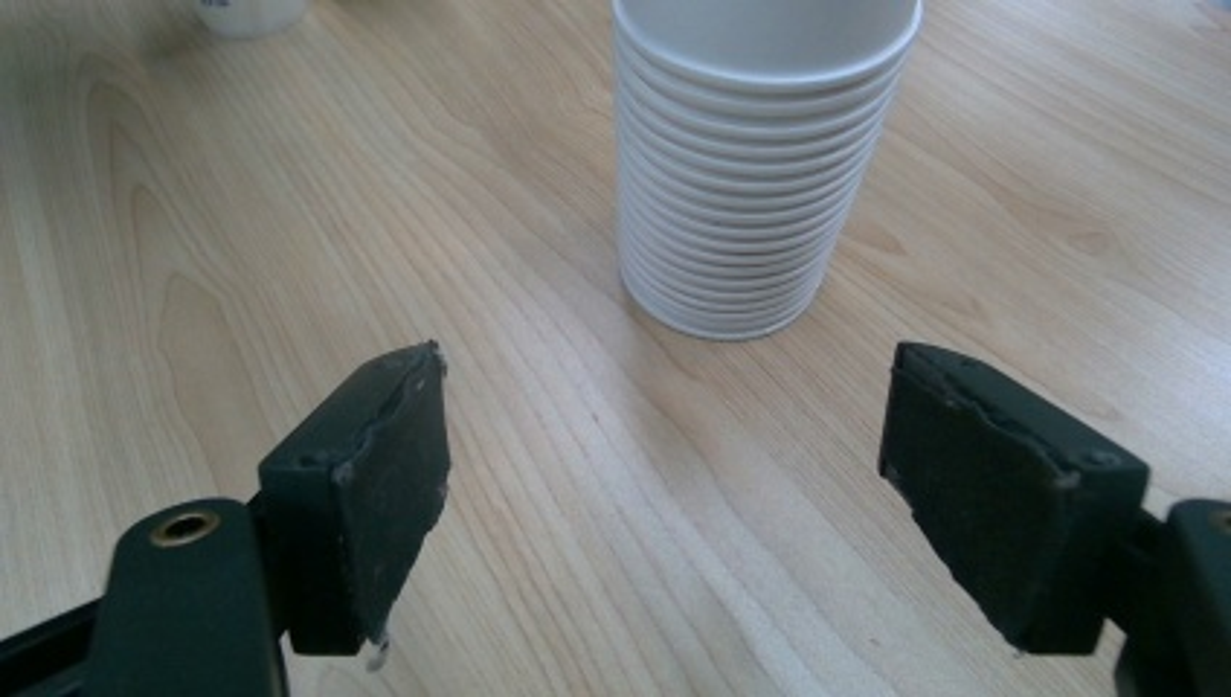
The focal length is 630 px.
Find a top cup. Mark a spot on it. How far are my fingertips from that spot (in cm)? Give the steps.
Where the fingertips would meet: pixel (664, 384), depth ~ 11.2 cm
Top cup: pixel (762, 47), depth ~ 12.6 cm
Forward = object depth - fingertip depth = 12.6 - 11.2 = 1.4 cm
Right of the fingertips ~ 2.1 cm
Down from the fingertips ~ -6.7 cm
Distance = sqrt(forward**2 + right**2 + down**2) = sqrt(1.4**2 + 2.1**2 + (-6.7)**2) = 7.2 cm
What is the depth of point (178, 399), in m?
0.202
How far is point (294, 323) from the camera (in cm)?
21.8
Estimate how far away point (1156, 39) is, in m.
0.298
